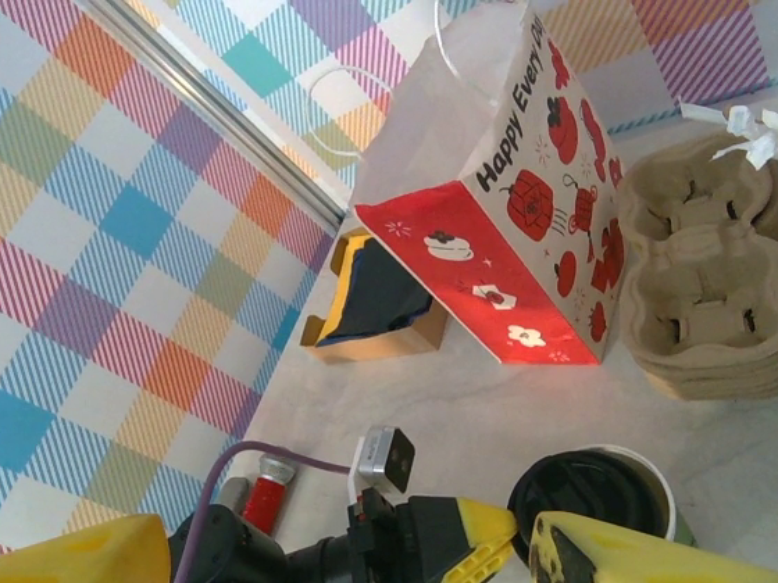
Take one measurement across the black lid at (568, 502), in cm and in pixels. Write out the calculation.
Actual size ≈ 8.1 cm
Opposite edges: (514, 514), (647, 487)
Size in pixels = √((647 - 514)² + (514 - 487)²) = 136 px
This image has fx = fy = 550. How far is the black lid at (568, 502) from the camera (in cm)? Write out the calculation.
Depth = focal length × actual size / size in pixels = 550 × 8.1 / 136 = 32.8 cm
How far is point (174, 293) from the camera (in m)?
0.874
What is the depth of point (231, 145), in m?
0.953
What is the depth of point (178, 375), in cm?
87.3
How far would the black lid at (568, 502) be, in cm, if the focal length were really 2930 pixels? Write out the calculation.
Depth = focal length × actual size / size in pixels = 2930 × 8.1 / 136 = 174.5 cm
